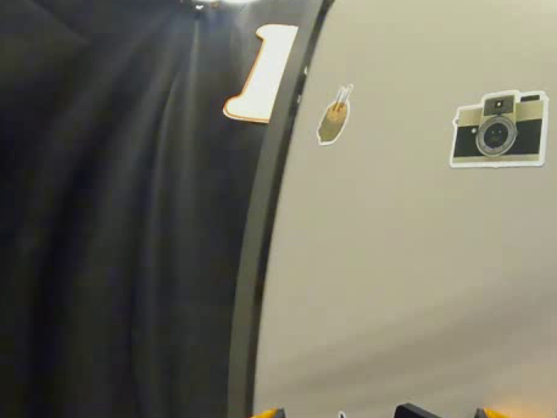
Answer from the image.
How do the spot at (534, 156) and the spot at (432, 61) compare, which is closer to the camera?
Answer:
spot at (534, 156)
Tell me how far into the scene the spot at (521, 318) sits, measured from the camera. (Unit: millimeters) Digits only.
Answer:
113
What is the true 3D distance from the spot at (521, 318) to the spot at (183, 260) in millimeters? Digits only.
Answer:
774
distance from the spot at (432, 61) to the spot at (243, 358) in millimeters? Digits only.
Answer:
267
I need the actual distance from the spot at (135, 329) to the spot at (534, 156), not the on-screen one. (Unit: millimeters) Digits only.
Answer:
829
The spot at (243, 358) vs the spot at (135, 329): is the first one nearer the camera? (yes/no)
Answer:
Yes.
